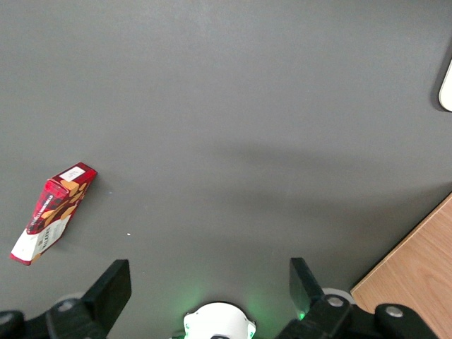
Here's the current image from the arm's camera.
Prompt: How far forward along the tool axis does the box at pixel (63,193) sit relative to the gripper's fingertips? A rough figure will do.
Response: 13 in

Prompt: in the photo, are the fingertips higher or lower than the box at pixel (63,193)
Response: Lower

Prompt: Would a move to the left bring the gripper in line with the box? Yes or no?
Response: Yes

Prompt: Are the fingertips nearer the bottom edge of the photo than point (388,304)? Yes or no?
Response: No

